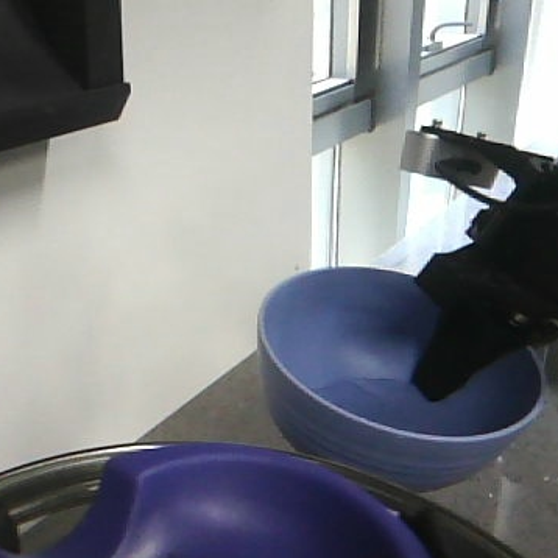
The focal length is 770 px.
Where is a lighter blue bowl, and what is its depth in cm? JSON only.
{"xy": [343, 331], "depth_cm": 47.2}
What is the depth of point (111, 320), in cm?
62.5
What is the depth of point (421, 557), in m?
0.10
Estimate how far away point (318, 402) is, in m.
0.36
